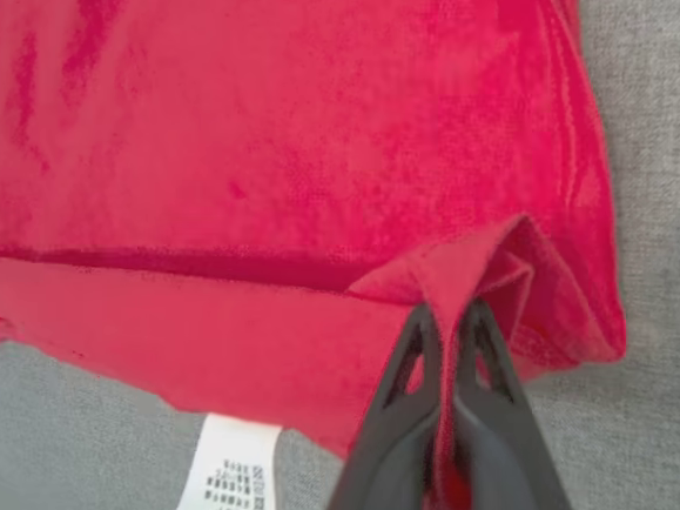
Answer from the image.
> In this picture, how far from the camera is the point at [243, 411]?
It's roughly 19.1 centimetres from the lens.
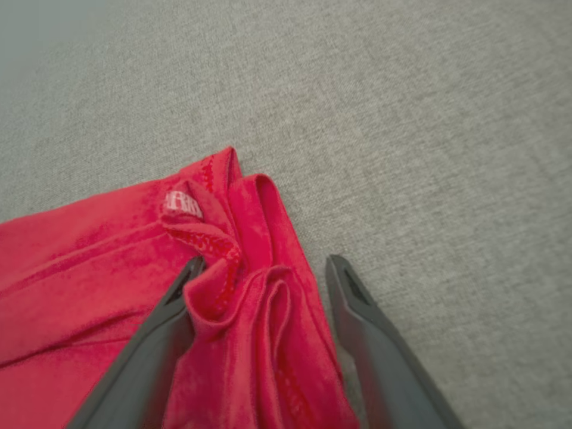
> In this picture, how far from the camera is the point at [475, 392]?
It's roughly 7.1 centimetres from the lens.
